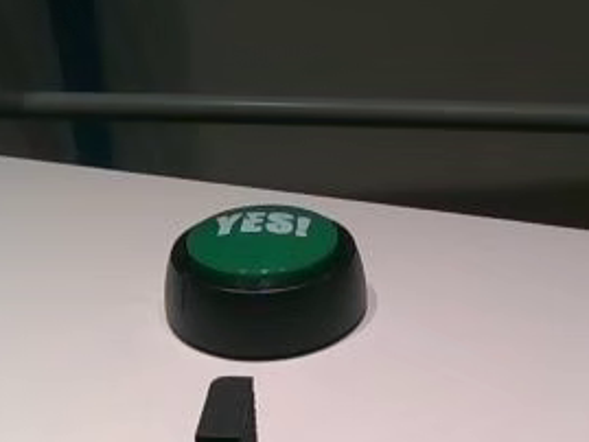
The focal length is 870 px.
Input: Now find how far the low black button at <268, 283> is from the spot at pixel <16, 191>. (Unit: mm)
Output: 252 mm.
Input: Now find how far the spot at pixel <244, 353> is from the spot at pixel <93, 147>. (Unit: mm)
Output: 677 mm.
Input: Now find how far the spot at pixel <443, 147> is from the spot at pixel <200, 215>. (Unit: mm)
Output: 422 mm.
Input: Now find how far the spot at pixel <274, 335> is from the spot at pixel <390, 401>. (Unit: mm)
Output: 56 mm.
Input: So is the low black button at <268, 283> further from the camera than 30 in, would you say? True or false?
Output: False.
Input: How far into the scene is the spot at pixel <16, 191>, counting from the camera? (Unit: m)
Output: 0.539 m.
